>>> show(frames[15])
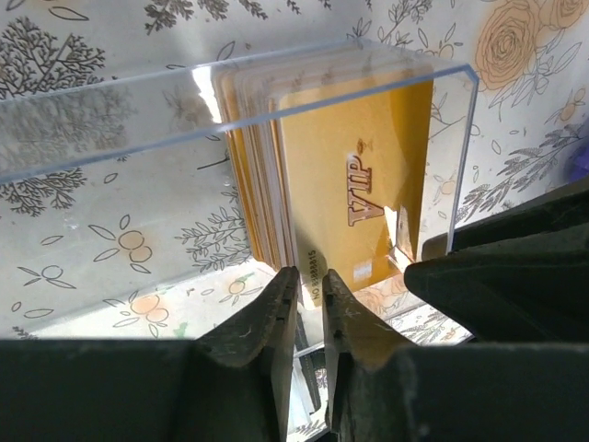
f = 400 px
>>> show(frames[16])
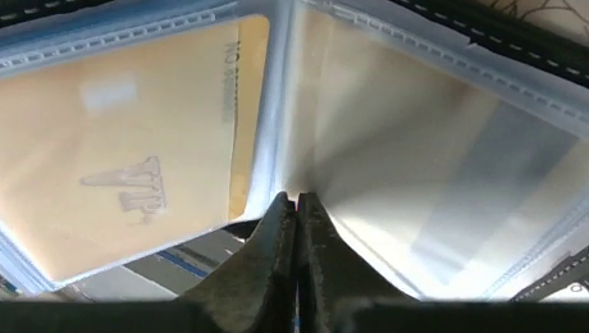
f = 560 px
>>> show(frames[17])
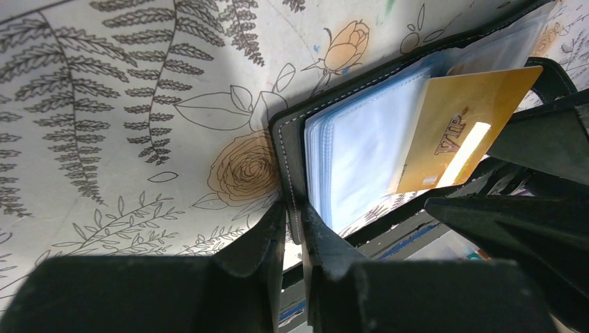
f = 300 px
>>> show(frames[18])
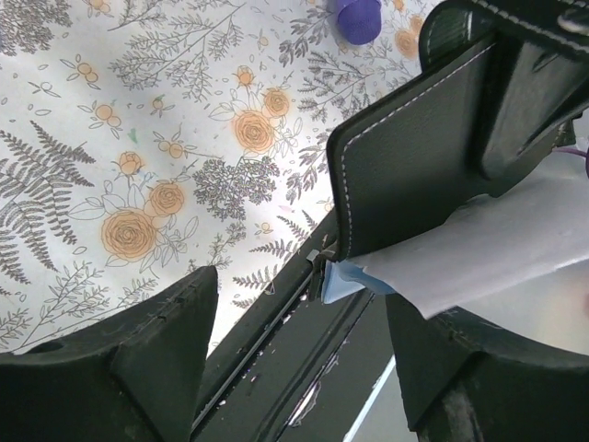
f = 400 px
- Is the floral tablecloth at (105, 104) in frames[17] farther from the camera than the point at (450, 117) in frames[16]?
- no
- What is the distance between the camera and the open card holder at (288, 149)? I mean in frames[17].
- 118 millimeters
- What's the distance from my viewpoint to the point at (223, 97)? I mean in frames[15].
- 145 millimeters
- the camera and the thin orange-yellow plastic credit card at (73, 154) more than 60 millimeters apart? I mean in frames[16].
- yes
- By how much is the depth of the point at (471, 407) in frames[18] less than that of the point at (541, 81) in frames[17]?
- 105 millimeters
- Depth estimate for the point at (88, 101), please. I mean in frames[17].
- 73 millimeters
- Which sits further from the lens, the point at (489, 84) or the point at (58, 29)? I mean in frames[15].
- the point at (489, 84)
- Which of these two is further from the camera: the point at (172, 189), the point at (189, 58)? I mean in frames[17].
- the point at (172, 189)
